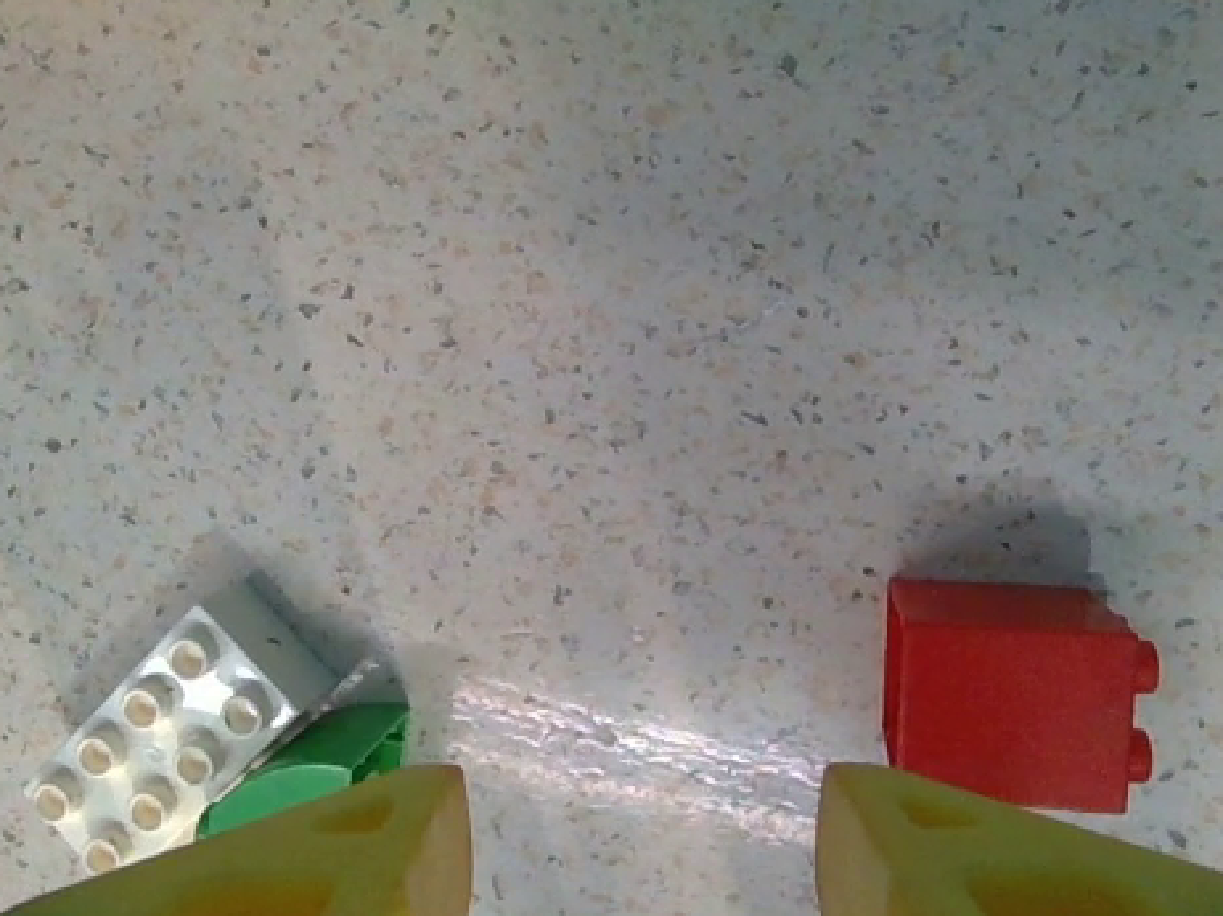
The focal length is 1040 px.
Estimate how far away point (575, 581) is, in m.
0.22
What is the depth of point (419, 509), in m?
0.22
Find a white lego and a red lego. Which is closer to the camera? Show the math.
White lego: pixel (231, 679), depth ≈ 21.3 cm
Red lego: pixel (1012, 679), depth ≈ 17.4 cm
Compare the depths: 17.4 < 21.3
Closer: red lego
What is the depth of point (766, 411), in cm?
20.7
